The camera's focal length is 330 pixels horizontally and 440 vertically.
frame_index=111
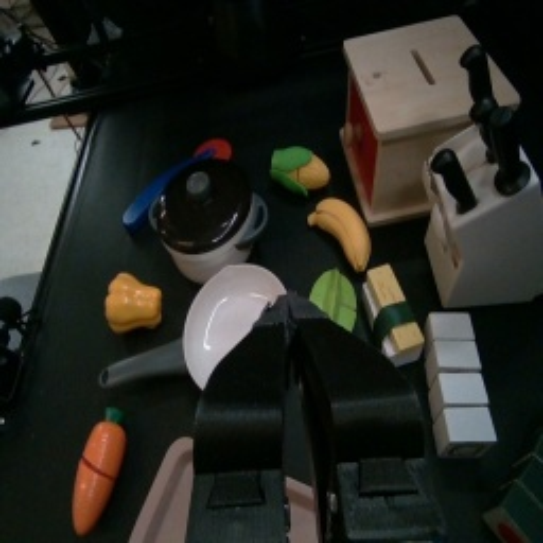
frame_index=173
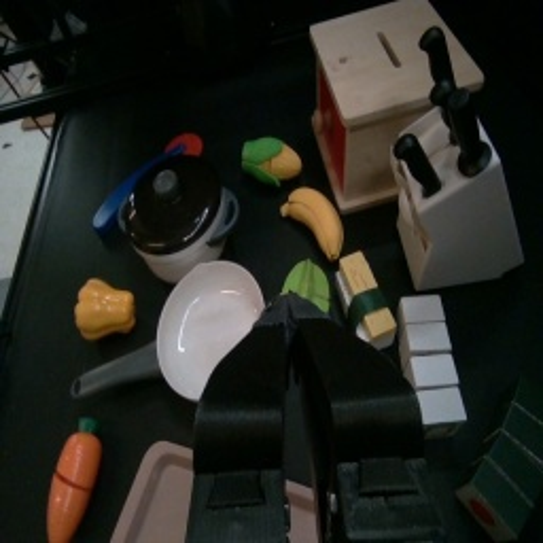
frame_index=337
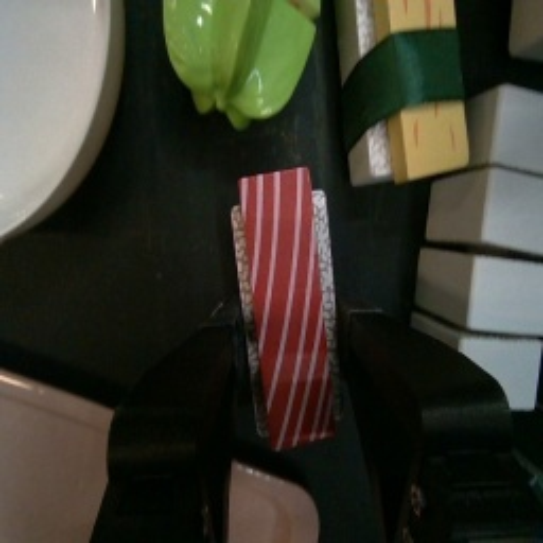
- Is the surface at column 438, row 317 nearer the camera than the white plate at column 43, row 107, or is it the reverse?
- The white plate at column 43, row 107
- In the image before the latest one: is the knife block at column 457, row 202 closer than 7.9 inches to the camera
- No
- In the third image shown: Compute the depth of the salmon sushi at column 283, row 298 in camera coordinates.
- 4.5 inches
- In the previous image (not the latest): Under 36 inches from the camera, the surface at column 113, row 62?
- Yes
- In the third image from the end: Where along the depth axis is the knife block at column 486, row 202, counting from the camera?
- 10.5 inches
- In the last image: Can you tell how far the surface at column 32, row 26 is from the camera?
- 4.8 inches
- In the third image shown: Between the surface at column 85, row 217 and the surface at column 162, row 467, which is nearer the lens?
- The surface at column 162, row 467
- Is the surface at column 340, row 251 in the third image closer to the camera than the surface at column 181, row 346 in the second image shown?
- Yes
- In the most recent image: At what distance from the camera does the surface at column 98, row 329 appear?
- 5.5 inches
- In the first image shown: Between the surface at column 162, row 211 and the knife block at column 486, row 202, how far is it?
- 12.8 inches
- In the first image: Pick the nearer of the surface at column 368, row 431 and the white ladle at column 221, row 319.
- The surface at column 368, row 431
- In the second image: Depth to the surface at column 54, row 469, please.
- 12.5 inches
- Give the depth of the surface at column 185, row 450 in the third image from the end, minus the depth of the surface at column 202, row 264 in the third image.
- 6.5 inches
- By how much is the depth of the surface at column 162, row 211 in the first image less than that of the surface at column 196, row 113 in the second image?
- 6.7 inches
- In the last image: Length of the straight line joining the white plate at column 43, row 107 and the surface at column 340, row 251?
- 5.0 inches
